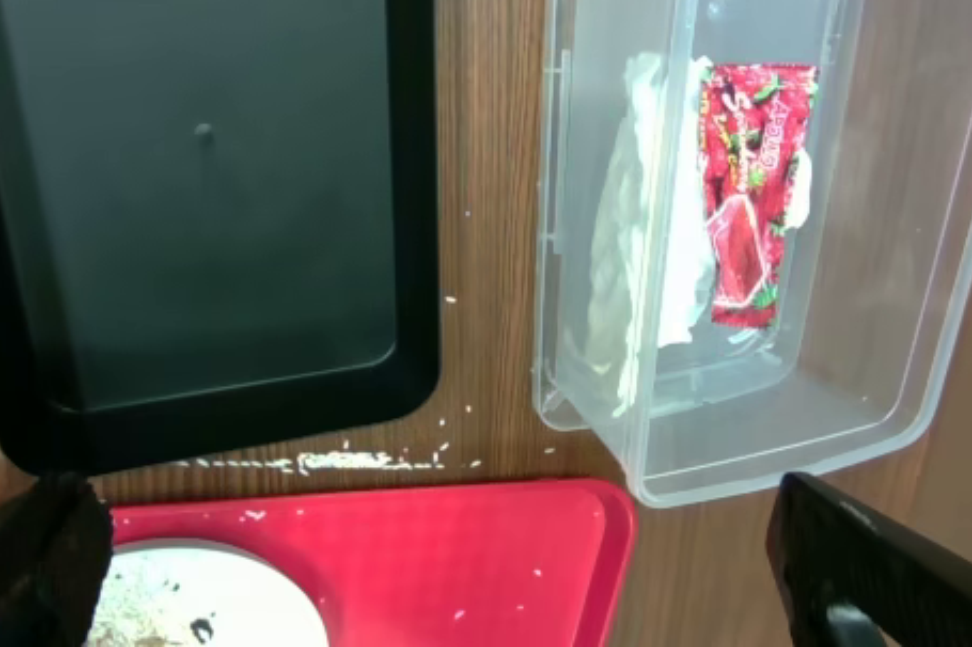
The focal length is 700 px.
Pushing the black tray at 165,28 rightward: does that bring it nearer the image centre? yes
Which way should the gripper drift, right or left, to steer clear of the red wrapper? left
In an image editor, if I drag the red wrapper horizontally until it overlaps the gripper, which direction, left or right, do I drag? left
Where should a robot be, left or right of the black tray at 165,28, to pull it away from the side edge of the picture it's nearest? right
